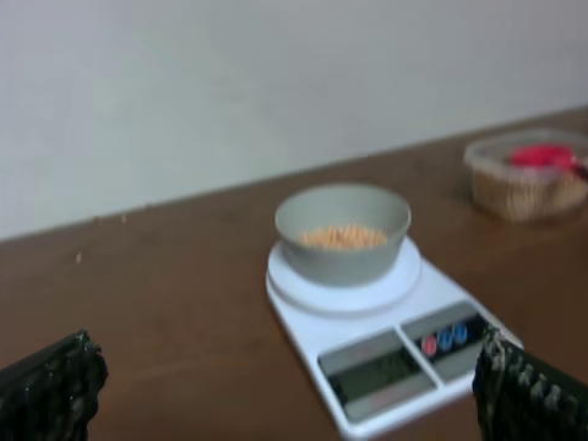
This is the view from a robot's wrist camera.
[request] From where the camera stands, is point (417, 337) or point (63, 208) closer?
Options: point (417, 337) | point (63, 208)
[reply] point (417, 337)
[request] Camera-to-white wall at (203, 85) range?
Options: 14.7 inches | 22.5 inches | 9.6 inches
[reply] 22.5 inches
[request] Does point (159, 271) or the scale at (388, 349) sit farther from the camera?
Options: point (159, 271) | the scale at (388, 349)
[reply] point (159, 271)
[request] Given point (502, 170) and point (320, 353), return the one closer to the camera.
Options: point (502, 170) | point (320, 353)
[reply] point (320, 353)
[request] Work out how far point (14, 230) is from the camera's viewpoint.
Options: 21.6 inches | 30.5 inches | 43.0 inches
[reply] 21.6 inches
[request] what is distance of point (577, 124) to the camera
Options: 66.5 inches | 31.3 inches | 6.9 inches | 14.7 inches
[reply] 31.3 inches
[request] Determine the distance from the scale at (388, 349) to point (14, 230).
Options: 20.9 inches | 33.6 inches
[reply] 20.9 inches
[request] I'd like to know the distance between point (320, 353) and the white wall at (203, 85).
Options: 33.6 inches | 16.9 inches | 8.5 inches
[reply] 16.9 inches
